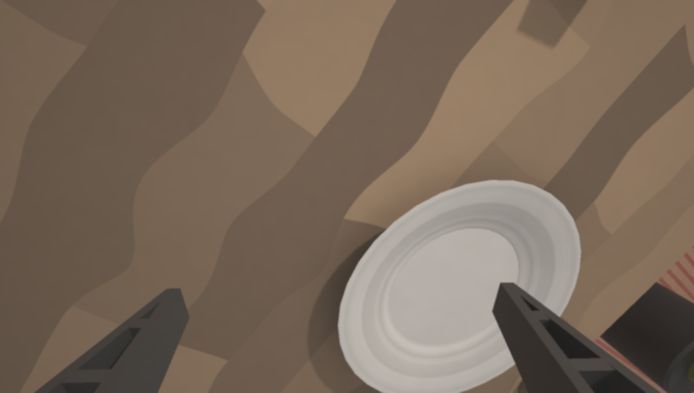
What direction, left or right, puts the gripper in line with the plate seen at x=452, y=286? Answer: right
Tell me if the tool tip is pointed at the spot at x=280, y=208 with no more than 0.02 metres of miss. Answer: no
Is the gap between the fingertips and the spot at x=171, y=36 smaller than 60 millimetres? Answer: no
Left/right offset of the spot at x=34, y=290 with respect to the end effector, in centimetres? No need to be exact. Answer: 15 centimetres left
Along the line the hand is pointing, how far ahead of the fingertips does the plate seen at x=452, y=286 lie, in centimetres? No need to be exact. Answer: ~10 centimetres
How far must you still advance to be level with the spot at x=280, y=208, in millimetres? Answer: ~84 millimetres
